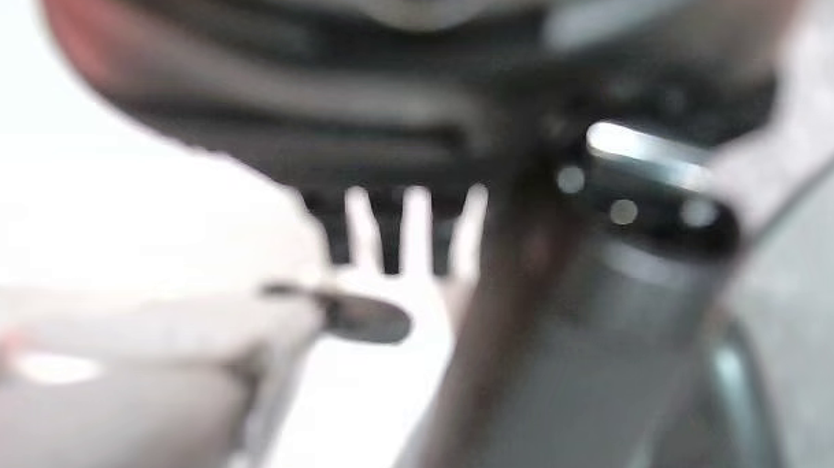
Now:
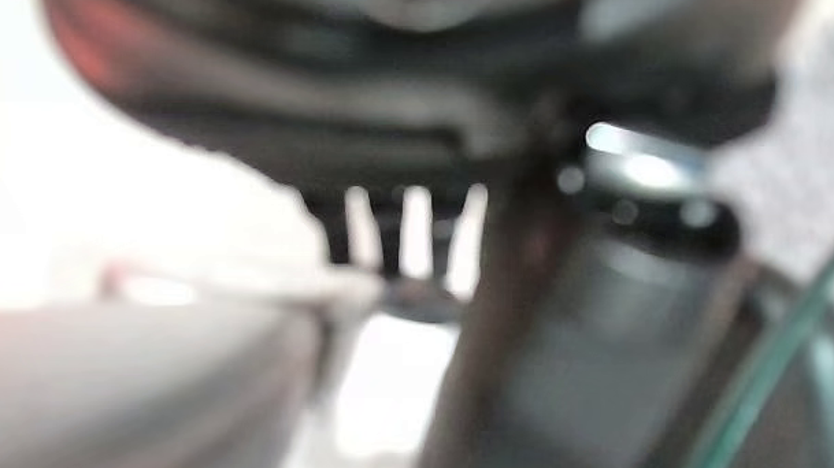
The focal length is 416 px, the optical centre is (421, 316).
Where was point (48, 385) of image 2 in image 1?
out of view
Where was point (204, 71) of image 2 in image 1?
on the gripper
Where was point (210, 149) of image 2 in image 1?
on the gripper
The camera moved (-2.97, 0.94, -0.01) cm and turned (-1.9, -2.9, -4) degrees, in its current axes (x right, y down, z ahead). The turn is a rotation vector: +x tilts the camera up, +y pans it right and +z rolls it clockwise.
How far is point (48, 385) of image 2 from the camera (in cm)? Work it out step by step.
In image 1: out of view, so can't triangulate
Depth by eye ≈ 6.8 cm
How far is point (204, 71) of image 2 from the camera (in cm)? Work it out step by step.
In image 1: it moves with the camera, so can't triangulate
Depth by eye ≈ 4.4 cm
